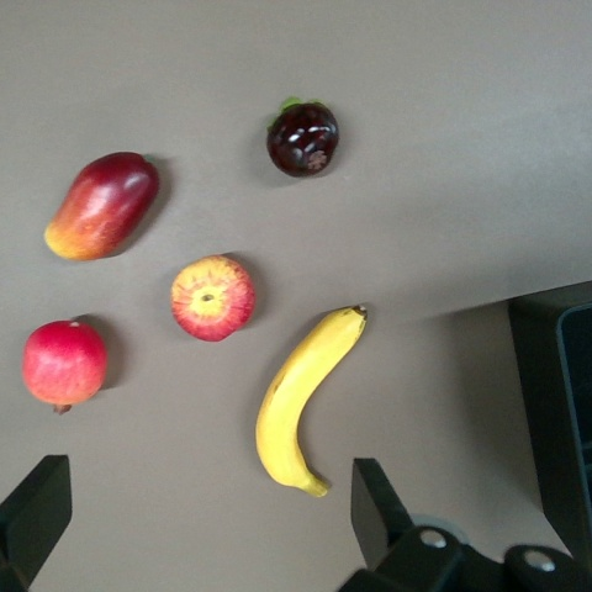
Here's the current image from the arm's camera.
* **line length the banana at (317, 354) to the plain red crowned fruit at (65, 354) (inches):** 8.7
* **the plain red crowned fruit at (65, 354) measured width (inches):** 2.9
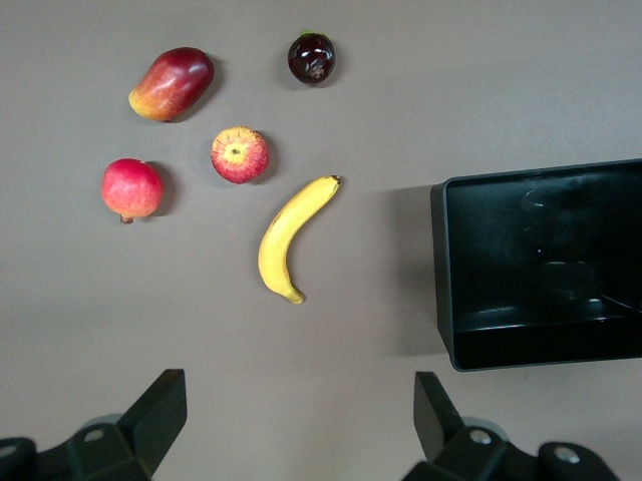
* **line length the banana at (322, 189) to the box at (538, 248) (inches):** 12.7
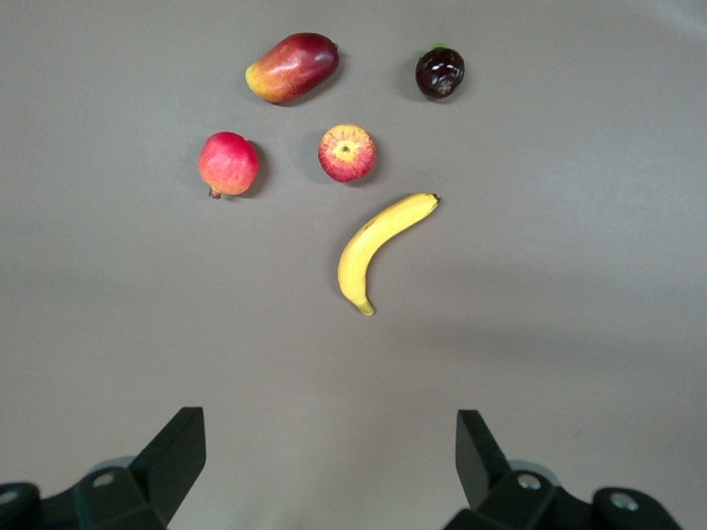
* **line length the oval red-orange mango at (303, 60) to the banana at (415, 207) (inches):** 9.1
